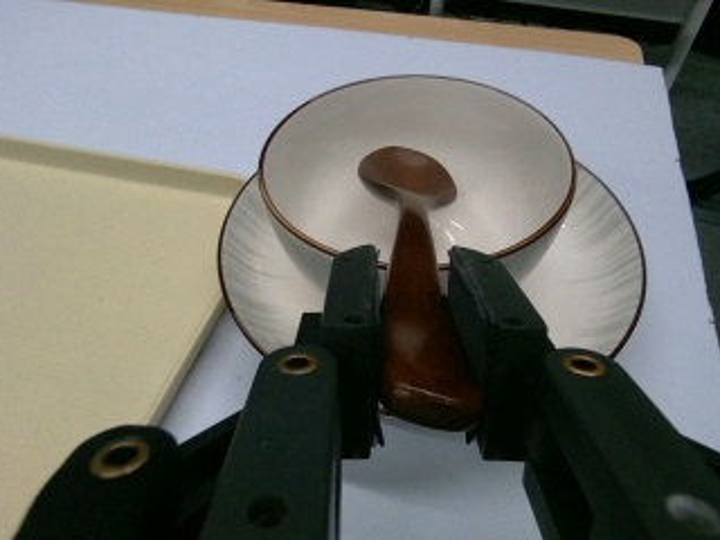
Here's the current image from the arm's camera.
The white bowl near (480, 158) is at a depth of 0.21 m.
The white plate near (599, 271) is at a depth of 0.21 m.
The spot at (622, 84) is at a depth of 0.35 m.
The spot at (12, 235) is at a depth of 0.26 m.
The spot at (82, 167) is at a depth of 0.30 m.
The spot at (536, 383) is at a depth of 0.07 m.
